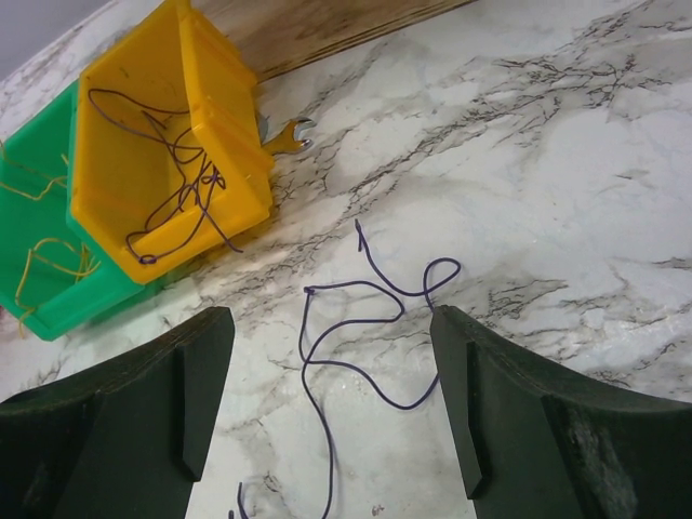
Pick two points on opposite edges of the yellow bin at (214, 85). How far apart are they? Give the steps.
Real size ≈ 17.5 cm
Edges: (81, 225), (254, 76)
Size in the image = √((254 − 81)² + (225 − 76)²) = 228 px
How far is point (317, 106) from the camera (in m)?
0.335
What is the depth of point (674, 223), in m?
0.204
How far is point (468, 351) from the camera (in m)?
0.110
